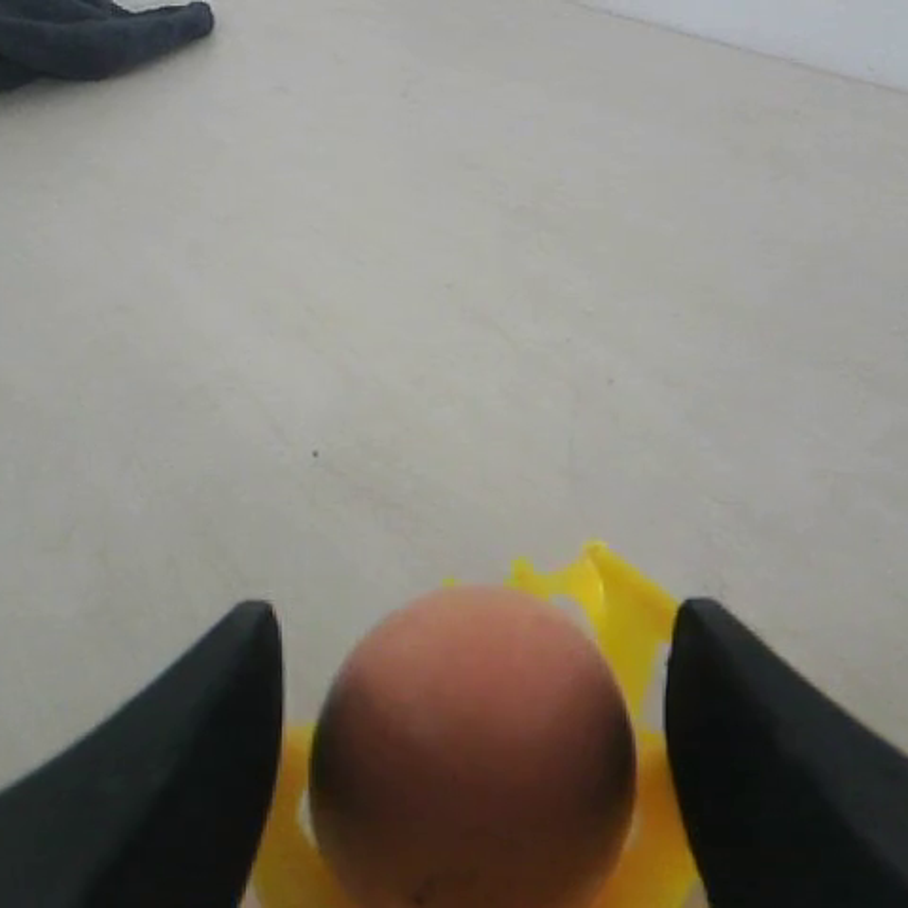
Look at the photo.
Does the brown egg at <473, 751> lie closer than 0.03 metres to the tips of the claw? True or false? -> true
